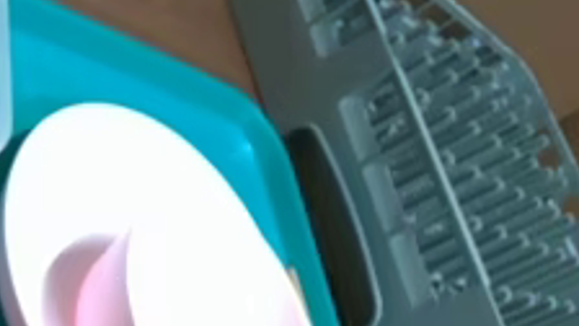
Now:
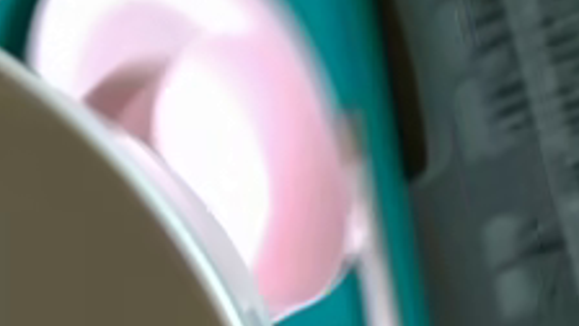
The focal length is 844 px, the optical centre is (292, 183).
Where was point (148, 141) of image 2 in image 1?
[115, 296]
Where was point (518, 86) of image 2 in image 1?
[442, 238]
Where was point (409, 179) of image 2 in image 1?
out of view
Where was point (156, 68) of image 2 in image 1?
[114, 234]
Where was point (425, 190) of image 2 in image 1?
out of view
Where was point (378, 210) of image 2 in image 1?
out of view
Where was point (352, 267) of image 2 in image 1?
out of view
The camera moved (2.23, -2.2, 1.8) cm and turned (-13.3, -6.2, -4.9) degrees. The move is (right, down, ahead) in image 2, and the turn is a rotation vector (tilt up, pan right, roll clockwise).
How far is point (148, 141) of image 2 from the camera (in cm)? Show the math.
Match in image 1: (115, 296)
Lens distortion: small
With the camera's turn undone = (115, 296) rotated by (13.3, 6.2, 4.9) degrees = (209, 88)
Disparity in x = 209 - 148 = 61 px
Pixels from centre = 209 - 292 = -83 px
Depth = (focal length * move right - pixels from centre * move ahead) / disparity = (844 * 2.23 - (-83) * 1.8) / 61 = (1882.12 - (-149.4)) / 61 = 2031.52 / 61 = 33.3 cm
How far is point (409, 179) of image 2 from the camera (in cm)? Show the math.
Match in image 1: out of view, so can't triangulate
Estimated depth ~ 52.6 cm
